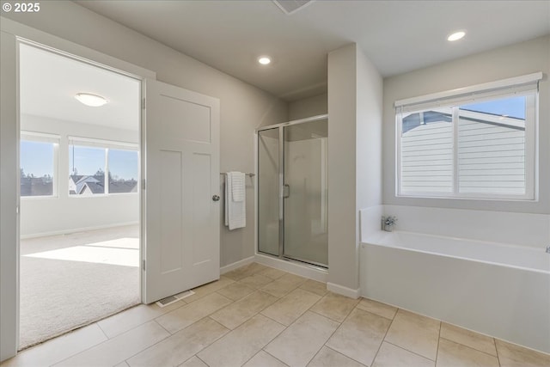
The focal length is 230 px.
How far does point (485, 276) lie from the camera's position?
1771mm

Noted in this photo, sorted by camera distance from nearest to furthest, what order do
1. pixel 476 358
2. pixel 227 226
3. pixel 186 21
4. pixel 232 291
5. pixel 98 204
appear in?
pixel 476 358, pixel 186 21, pixel 232 291, pixel 227 226, pixel 98 204

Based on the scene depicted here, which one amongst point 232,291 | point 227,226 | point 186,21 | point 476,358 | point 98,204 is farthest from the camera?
point 98,204

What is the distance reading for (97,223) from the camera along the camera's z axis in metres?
5.45

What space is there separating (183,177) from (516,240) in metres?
3.38

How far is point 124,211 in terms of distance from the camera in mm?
5953

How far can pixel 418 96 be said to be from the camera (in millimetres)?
2756

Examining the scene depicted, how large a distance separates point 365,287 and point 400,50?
246 cm

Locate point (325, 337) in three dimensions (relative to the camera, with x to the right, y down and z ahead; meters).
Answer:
(0.38, 1.15, 1.72)

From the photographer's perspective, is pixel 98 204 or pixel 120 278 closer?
pixel 120 278

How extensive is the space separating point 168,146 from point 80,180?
460cm

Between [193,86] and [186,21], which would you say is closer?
[186,21]

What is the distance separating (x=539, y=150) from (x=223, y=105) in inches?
130

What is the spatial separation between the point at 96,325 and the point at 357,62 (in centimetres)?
330

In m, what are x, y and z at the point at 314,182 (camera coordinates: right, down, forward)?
(0.51, -0.01, 2.98)

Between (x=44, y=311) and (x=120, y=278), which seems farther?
(x=120, y=278)

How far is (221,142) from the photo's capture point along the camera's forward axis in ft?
9.54

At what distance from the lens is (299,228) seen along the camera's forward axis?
3117mm

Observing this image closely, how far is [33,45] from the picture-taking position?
63.1 inches

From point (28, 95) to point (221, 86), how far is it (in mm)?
3257

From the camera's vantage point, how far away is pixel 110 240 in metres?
4.42

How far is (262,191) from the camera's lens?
3387mm

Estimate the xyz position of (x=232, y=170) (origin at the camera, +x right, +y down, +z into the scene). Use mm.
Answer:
(-562, -170, 3041)
